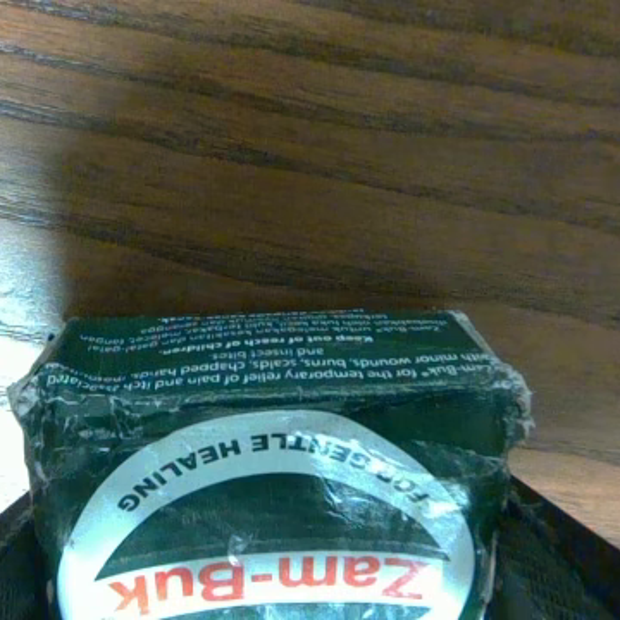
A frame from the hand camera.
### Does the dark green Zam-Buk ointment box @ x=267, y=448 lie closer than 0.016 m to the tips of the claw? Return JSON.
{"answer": false}

